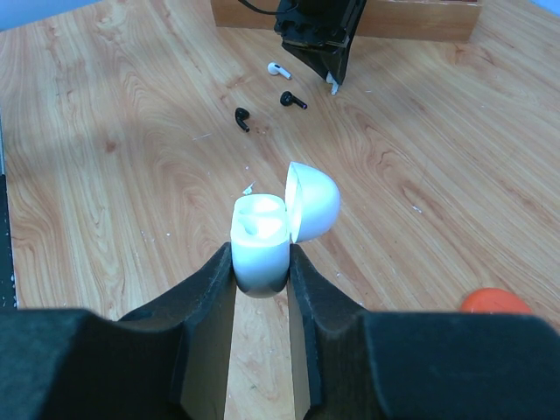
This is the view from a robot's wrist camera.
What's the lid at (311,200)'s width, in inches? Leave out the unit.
0.8
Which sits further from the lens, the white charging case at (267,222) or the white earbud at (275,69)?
white earbud
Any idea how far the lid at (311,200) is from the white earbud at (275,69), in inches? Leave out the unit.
13.8
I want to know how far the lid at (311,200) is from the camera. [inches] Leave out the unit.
4.4
